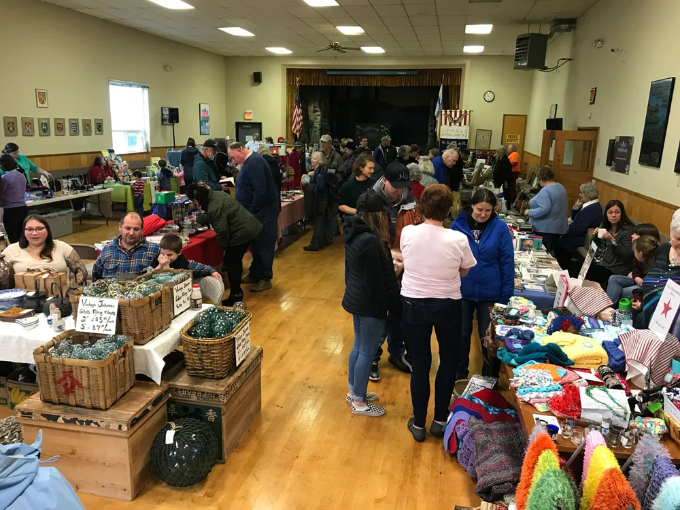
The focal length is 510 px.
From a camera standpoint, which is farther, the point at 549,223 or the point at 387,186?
the point at 549,223

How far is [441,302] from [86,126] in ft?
31.4

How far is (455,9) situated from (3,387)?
8.22 meters

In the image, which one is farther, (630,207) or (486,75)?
(486,75)

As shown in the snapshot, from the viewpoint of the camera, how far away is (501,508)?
208 cm

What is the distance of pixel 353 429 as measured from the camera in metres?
3.25

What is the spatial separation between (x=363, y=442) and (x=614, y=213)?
3296mm

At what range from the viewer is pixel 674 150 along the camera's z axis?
181 inches

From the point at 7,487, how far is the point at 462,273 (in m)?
2.23

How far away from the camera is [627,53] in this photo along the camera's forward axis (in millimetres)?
6098

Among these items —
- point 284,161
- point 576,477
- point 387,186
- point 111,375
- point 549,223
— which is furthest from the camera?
point 284,161

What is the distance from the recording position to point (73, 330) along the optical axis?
2.71 m

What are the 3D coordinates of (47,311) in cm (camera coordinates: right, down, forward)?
(-172, 33, 299)

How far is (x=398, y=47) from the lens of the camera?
12.8 m

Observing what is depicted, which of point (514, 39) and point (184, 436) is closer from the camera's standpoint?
point (184, 436)

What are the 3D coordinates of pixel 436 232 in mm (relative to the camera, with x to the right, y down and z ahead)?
(516, -122, 2723)

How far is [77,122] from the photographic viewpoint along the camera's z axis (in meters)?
9.77

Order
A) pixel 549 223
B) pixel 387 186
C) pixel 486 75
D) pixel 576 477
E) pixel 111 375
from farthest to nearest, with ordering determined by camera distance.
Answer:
1. pixel 486 75
2. pixel 549 223
3. pixel 387 186
4. pixel 111 375
5. pixel 576 477

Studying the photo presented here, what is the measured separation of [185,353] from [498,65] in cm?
1362

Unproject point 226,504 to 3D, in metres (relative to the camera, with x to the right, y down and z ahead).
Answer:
(-0.57, 1.26, 2.56)

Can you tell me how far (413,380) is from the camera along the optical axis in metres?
2.99

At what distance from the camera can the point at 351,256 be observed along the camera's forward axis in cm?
304

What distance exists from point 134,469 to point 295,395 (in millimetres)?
1288
